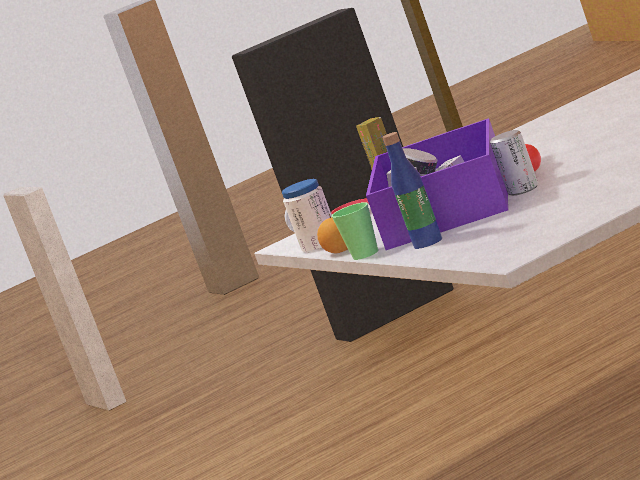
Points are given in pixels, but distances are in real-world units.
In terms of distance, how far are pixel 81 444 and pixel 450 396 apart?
1298 millimetres

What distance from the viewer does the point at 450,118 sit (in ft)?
21.22

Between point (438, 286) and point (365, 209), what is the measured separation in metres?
2.06

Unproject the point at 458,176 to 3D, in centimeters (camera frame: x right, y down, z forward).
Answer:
(27.6, -12.7, 428.8)

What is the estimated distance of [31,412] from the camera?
22.172ft

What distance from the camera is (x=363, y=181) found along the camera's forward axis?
20.423 ft

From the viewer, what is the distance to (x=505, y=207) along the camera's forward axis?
14.095 ft

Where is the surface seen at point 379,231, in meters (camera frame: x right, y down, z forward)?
(0.120, -0.017, 4.328)

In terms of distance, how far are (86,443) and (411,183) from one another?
2253 mm

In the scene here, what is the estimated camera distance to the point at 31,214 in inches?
248.19

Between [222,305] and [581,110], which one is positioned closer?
[581,110]

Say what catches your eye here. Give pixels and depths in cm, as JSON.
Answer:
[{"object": "can", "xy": [514, 162], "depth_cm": 437.2}, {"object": "jar", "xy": [306, 212], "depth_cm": 452.7}]

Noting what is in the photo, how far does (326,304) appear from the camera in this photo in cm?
625.6

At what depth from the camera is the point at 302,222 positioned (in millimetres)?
4535

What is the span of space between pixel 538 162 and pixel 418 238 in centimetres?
41.4

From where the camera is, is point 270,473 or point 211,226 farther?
point 211,226

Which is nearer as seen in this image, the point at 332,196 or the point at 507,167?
the point at 507,167

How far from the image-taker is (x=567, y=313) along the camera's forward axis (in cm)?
573.9
